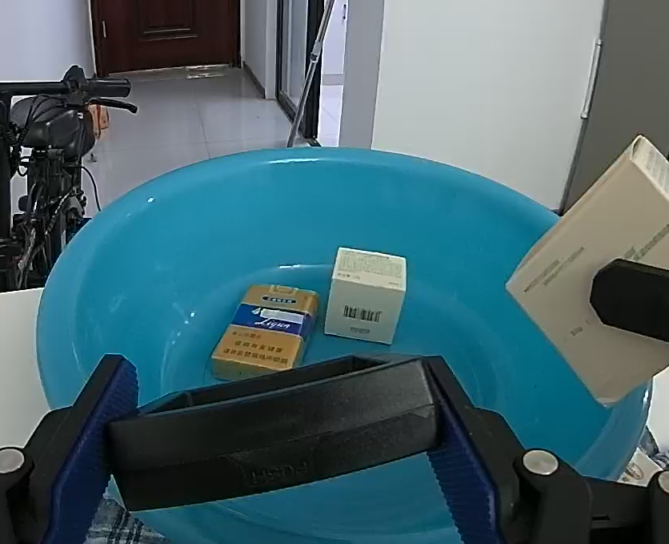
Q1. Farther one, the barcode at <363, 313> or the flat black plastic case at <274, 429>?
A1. the barcode

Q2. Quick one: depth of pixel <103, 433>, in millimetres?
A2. Roughly 90 mm.

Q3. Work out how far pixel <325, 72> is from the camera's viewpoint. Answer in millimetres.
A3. 2501 mm.

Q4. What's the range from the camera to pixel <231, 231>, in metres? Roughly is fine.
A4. 0.37 m or so.

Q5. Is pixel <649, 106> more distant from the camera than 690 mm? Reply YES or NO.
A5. YES

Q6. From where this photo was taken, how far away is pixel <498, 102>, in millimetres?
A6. It's roughly 1596 mm from the lens.

